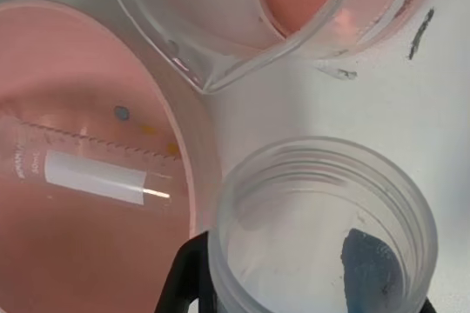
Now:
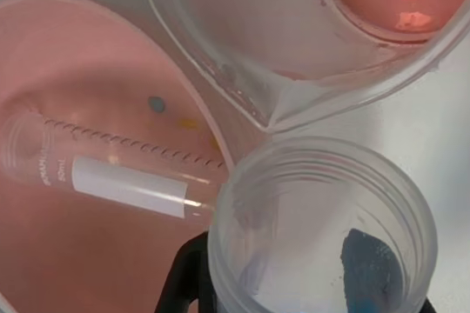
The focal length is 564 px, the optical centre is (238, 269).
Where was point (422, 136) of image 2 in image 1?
[347, 134]
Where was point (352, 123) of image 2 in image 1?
[290, 126]
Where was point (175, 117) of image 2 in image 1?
[138, 124]
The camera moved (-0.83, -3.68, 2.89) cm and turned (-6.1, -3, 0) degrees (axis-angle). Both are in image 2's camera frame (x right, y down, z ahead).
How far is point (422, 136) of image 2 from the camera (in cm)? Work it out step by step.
In image 1: (347, 134)
Lens distortion: small
With the camera's turn undone = (347, 134) rotated by (6.1, 3, 0) degrees = (382, 67)
Disparity in y = 67 - 136 = -69 px
Pixels from centre = 67 - 269 = -202 px
Depth = (focal length * move down - pixels from centre * move ahead) / disparity = (564 * (-3.68) - (-202) * 2.89) / (-69) = (-2075.52 - (-583.78)) / (-69) = -1491.74 / (-69) = 21.6 cm
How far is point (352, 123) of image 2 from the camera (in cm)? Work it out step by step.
In image 1: (290, 126)
Lens distortion: small
With the camera's turn undone = (290, 126) rotated by (6.1, 3, 0) degrees = (322, 59)
Disparity in y = 59 - 123 = -64 px
Pixels from centre = 59 - 269 = -210 px
Depth = (focal length * move down - pixels from centre * move ahead) / disparity = (564 * (-3.68) - (-210) * 2.89) / (-64) = (-2075.52 - (-606.9)) / (-64) = -1468.62 / (-64) = 22.9 cm
